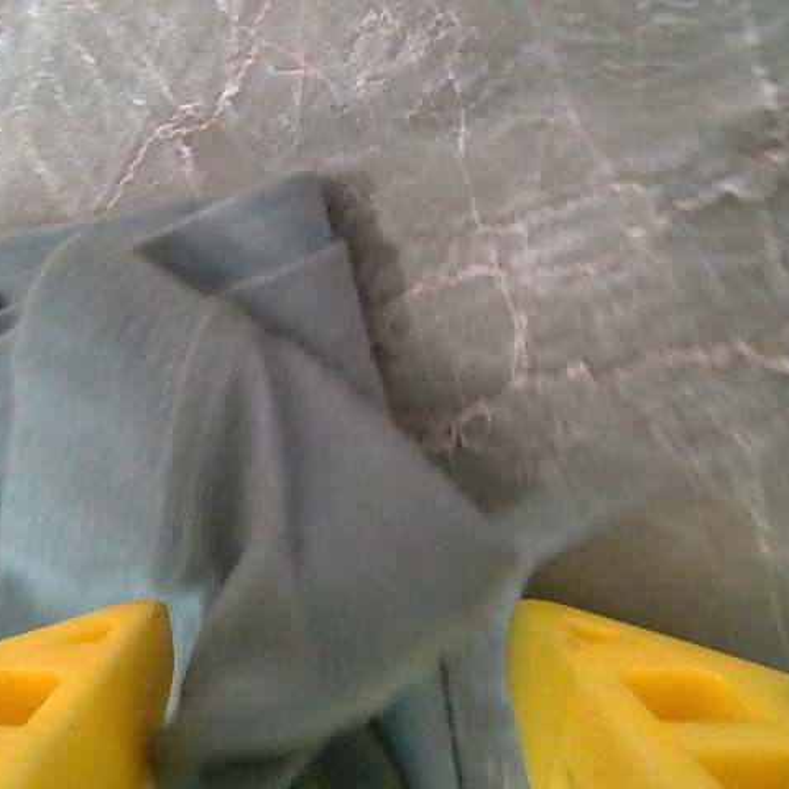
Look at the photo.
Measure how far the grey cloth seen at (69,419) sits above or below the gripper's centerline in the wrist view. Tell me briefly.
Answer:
Just 0.9 inches up.
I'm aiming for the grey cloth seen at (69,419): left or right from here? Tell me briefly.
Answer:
Left!
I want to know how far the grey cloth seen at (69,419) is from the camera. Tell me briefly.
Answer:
Roughly 4.0 inches from the viewpoint.
